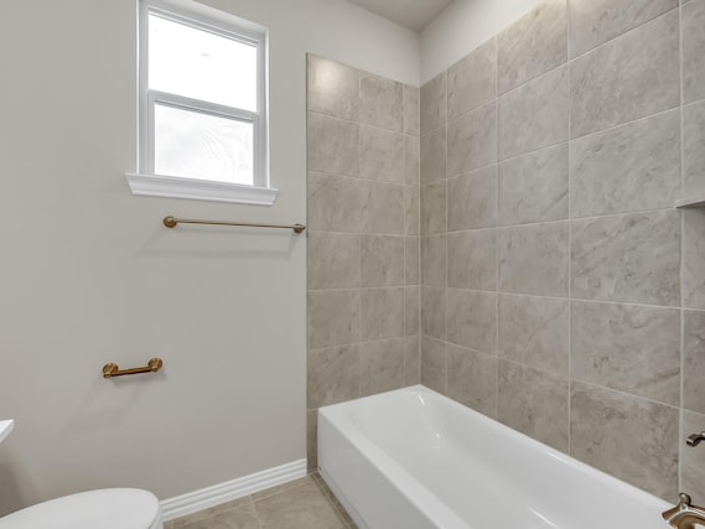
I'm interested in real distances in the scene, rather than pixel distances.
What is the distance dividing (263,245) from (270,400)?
82cm

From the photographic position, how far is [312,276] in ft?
6.19

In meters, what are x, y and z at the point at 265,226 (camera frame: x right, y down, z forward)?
(-0.44, -0.20, 1.72)

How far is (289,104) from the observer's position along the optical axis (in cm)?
181

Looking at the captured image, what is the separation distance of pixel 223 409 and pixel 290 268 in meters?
0.78

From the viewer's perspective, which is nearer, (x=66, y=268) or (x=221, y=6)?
(x=66, y=268)

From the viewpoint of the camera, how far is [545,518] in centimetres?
143

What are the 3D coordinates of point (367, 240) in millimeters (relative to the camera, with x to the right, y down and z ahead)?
(89, -142, 2042)

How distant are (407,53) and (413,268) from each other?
1384mm

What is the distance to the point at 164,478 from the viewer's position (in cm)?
155

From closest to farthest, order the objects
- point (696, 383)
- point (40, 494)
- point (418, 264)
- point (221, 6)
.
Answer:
point (696, 383) < point (40, 494) < point (221, 6) < point (418, 264)

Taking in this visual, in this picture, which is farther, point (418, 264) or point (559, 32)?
point (418, 264)

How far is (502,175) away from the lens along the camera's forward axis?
5.59 feet

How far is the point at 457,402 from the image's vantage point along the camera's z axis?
199 cm

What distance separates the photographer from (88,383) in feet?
4.62

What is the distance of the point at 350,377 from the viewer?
6.59 ft

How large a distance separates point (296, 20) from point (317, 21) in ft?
0.43

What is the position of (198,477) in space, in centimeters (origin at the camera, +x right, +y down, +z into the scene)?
(-74, 103, 163)

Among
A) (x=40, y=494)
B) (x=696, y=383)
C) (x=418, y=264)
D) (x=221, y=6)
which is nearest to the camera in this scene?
(x=696, y=383)

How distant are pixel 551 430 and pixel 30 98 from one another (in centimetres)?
256

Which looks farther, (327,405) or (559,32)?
(327,405)

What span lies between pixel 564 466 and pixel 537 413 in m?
0.22

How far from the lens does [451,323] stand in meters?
2.02
